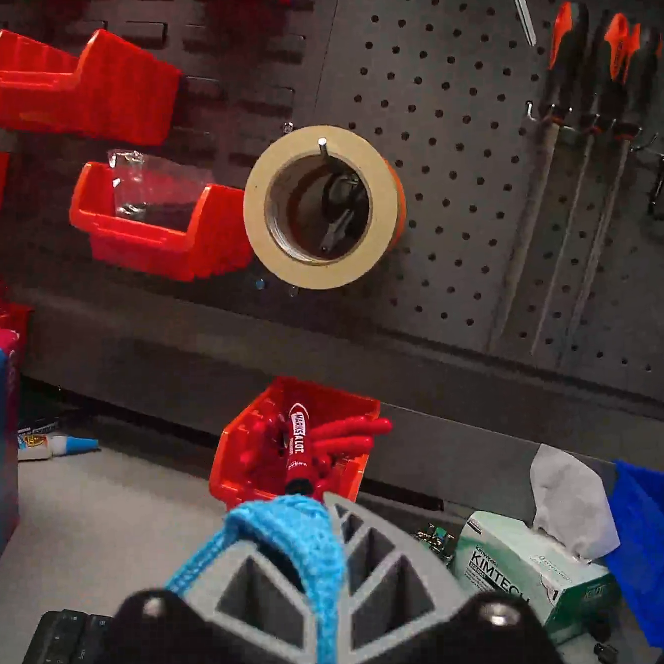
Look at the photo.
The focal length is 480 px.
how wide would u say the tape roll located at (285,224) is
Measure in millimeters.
Best guess: 115 mm.

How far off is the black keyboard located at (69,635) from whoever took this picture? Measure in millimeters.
Maybe 294 mm.

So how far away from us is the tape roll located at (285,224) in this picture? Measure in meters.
It's roughly 0.40 m from the lens.

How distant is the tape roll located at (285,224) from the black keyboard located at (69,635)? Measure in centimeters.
34 cm or so.

